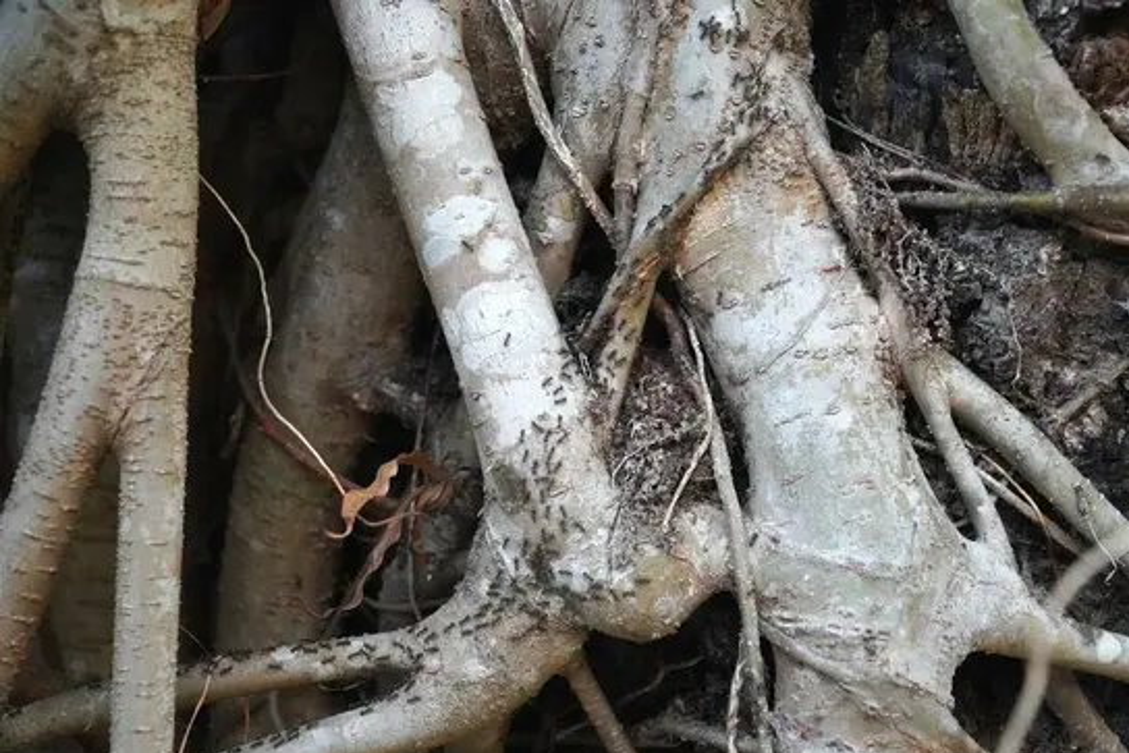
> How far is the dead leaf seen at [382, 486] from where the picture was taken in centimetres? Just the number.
71
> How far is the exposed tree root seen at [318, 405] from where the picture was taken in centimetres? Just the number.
81
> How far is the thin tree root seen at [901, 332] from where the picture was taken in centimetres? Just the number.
70
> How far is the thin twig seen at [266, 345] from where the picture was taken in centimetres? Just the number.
75
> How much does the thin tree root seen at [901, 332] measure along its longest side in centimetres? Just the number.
18
